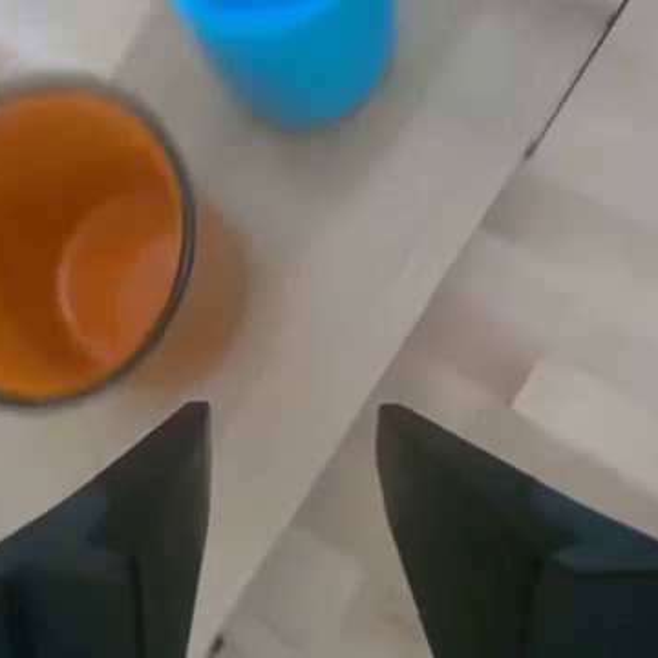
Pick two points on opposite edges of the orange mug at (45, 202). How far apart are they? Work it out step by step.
True size ≈ 11.3 cm
Edges: (45, 81), (45, 404)
Size in the image = 404 − 81 = 323 px
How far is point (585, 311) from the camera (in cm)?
37.3
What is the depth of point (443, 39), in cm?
25.7
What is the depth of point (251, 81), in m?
0.237
